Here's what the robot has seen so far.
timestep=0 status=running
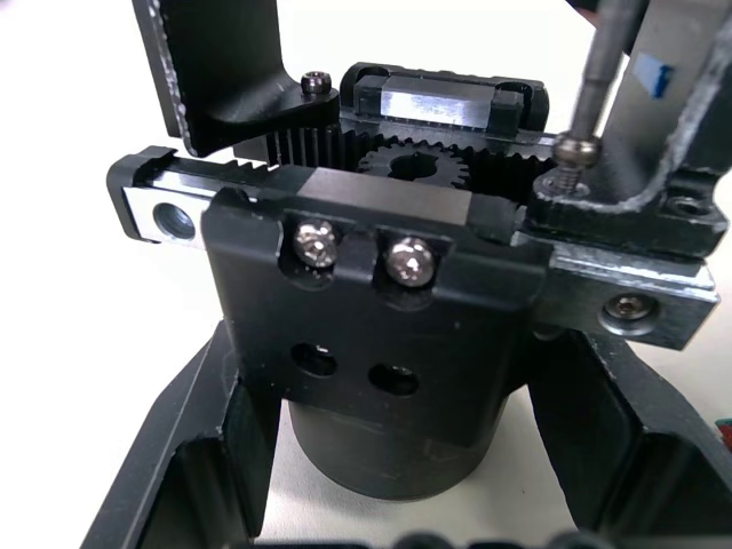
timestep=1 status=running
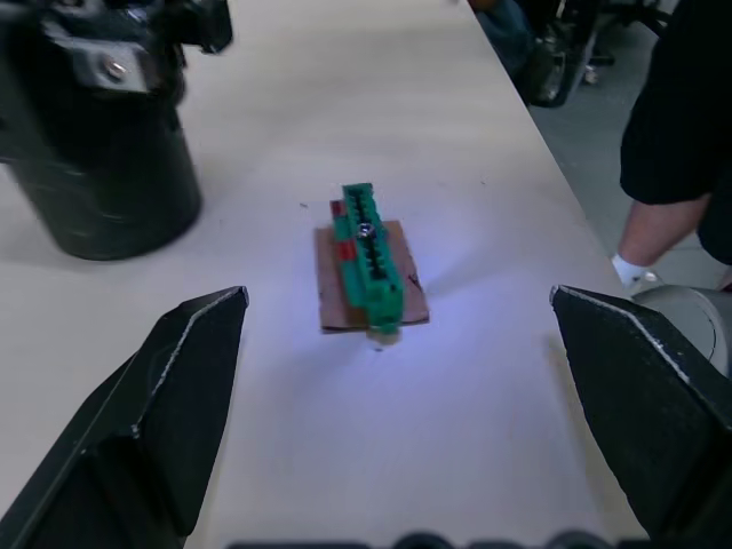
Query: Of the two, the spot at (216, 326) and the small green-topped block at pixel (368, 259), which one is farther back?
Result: small green-topped block at pixel (368, 259)
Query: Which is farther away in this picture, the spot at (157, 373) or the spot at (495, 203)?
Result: spot at (495, 203)
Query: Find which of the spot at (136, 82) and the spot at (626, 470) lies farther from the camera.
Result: spot at (136, 82)
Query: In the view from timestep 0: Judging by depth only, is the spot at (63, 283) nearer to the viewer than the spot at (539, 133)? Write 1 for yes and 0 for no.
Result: 0
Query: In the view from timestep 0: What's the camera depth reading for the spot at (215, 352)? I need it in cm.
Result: 7.0
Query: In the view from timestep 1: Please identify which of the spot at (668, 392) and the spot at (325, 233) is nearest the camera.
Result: spot at (668, 392)
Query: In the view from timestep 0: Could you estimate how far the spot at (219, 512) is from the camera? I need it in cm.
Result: 6.2
